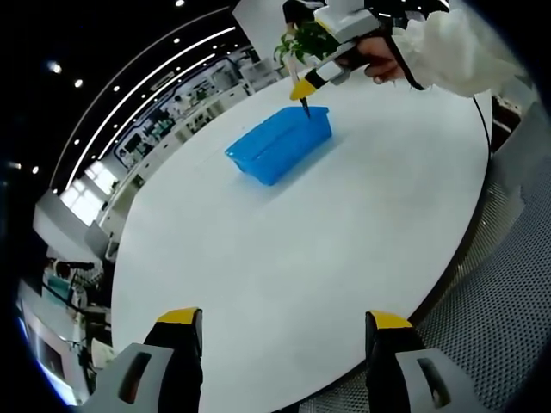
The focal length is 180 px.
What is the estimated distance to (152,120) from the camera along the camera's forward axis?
11.115 feet

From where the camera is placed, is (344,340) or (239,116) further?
(239,116)

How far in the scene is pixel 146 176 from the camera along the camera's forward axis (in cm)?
199.1

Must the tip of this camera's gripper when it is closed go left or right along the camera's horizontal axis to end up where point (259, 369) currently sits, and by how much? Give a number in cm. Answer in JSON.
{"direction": "left", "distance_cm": 3.0}

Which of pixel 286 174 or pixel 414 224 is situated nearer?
pixel 414 224

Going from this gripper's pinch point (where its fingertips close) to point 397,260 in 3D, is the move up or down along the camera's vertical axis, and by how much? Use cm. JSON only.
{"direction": "up", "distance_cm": 2.5}

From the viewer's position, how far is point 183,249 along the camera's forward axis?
280 millimetres

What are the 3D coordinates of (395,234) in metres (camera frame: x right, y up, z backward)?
(0.107, -0.010, -0.157)

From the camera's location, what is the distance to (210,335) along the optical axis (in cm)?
17.2

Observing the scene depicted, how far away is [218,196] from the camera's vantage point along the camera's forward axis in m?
0.321

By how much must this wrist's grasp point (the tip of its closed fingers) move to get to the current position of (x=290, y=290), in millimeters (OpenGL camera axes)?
(0, -7, -55)

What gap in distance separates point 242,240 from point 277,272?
0.073m

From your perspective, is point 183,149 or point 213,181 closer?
point 213,181

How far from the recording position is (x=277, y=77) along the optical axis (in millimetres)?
2102

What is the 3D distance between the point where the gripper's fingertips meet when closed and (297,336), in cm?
5.1

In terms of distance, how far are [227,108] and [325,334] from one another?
278.6 cm

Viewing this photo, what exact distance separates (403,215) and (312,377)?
179 millimetres

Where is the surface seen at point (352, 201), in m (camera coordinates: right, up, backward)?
(0.076, 0.026, -0.199)

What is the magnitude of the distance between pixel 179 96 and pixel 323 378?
5.702 metres

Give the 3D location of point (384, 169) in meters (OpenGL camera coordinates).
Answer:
(0.127, 0.072, -0.205)

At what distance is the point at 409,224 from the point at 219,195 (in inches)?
12.04

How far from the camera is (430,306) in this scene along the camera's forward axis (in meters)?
0.107

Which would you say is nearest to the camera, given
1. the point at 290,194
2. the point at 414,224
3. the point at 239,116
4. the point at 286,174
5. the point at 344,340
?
the point at 344,340

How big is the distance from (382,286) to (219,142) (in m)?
0.578

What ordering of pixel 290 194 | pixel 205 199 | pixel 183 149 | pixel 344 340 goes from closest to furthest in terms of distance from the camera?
1. pixel 344 340
2. pixel 290 194
3. pixel 205 199
4. pixel 183 149

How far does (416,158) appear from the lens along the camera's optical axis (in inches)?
7.56

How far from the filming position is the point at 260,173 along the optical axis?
250 mm
